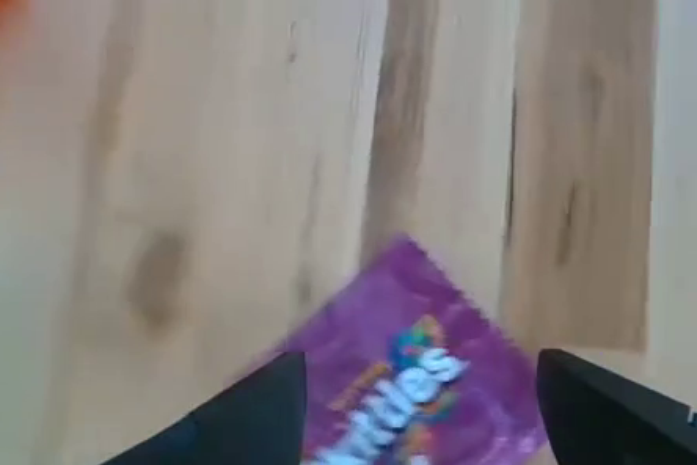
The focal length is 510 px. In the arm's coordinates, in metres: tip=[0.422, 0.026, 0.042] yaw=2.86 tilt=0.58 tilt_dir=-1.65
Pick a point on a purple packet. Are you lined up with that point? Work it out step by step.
Purple packet: at (424, 431)
Going straight down, the gripper lands at: (438, 377)
Offset right in the picture ≈ -0.004 m
Offset up in the picture ≈ -0.015 m
Picture right, in the arm's axes = (cos(yaw), sin(yaw)) = (cos(2.86), sin(2.86)) = (-0.961, 0.278)
Picture up, in the arm's axes = (-sin(yaw), cos(yaw)) = (-0.278, -0.961)
Move = offset right · picture right + offset up · picture up = -0.004 · (-0.961, 0.278) + (-0.015) · (-0.278, -0.961) = (0.008, 0.013) m
Goal = tip + move = (0.422, 0.026) + (0.008, 0.013) = (0.430, 0.039) m
Distance to move = √(0.008² + 0.013²) = 0.015 m
Lined up (within 0.02 m)? 0.015 < 0.02, so yes
